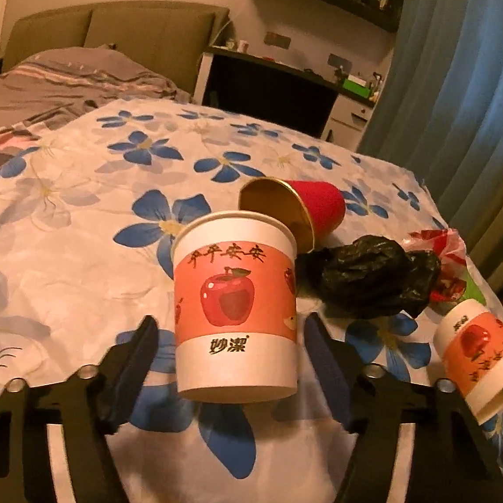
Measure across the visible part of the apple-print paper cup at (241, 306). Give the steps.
Actual size ≈ 5.6 cm
Edges: (174, 307), (295, 306)
Size in the image = √((295 − 174)² + (307 − 306)²) = 121 px
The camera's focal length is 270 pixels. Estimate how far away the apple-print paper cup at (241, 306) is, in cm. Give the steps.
Distance = focal length × actual size / size in the image = 270 × 5.6 / 121 = 12.5 cm
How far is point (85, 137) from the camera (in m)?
0.321
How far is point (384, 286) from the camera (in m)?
0.161
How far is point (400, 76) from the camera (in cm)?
88.3
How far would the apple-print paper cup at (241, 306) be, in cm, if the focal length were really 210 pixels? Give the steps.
Distance = focal length × actual size / size in the image = 210 × 5.6 / 121 = 9.7 cm
